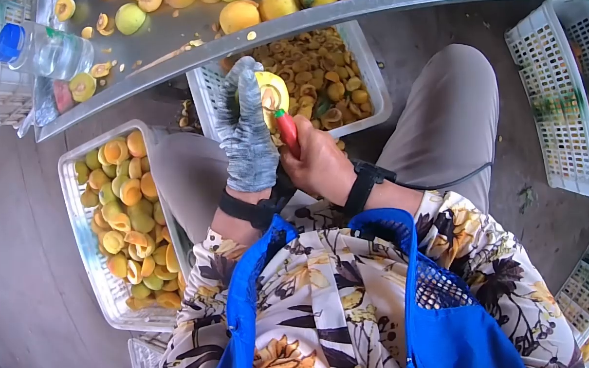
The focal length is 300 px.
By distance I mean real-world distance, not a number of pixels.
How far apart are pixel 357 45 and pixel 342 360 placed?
0.512m

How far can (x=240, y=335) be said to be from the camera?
7.49 inches

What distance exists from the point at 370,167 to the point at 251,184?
0.445ft

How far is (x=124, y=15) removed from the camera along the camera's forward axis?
398mm

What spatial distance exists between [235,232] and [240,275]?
8.5cm

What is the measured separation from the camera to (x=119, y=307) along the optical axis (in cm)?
73.0

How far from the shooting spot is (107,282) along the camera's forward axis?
716 mm

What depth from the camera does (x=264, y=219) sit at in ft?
1.112

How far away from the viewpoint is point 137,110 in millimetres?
832

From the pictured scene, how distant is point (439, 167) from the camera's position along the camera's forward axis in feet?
1.256

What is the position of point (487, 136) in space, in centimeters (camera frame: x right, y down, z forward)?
(29.2, -6.7, 37.5)

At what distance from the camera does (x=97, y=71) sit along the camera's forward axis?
1.414 ft

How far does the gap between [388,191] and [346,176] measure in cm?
4.9

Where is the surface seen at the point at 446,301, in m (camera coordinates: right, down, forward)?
(0.133, 0.100, 0.218)

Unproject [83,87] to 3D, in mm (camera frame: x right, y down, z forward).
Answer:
(-382, -176, 426)

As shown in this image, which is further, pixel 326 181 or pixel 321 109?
pixel 321 109

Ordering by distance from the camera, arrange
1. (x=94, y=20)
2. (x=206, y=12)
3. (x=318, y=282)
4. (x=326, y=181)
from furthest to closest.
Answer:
(x=94, y=20)
(x=206, y=12)
(x=326, y=181)
(x=318, y=282)

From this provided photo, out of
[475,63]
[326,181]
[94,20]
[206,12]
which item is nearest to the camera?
[326,181]

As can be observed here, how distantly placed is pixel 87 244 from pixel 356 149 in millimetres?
798

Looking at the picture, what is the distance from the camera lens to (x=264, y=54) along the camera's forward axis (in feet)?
2.422

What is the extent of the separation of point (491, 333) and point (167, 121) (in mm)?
915

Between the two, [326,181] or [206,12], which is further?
[206,12]

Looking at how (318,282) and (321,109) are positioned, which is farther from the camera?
(321,109)
